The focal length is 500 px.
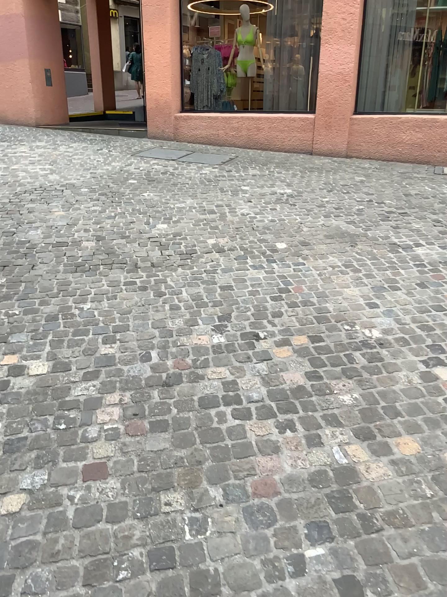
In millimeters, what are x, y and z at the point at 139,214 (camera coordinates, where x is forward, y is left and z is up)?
(4641, 776, 724)

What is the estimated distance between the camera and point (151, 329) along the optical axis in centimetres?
282

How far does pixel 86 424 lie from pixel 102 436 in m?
0.11

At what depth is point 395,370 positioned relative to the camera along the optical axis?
248 centimetres

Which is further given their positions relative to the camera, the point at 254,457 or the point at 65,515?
the point at 254,457

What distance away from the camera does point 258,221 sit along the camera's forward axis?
4500 mm

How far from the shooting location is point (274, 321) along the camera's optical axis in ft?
9.53

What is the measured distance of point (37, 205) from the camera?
15.7 ft

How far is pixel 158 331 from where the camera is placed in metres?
2.80

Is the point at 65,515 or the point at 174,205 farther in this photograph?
the point at 174,205

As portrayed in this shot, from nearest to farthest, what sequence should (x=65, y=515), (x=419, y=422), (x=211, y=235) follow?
(x=65, y=515) → (x=419, y=422) → (x=211, y=235)

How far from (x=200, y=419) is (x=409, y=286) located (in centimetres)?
189

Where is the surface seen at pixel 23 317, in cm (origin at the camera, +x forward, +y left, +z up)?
(294, 118, -15)

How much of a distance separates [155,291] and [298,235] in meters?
1.50

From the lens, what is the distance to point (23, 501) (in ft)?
5.77

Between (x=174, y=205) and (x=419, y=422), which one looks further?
(x=174, y=205)

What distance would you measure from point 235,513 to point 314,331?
131 cm

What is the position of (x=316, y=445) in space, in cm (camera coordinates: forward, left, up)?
(202, -38, -62)

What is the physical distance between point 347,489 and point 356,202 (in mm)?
3683

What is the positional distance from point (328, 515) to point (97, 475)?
0.85m

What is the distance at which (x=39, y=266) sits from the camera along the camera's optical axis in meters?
3.61

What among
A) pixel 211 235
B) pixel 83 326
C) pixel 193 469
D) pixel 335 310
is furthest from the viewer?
pixel 211 235

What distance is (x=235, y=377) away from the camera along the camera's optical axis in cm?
242
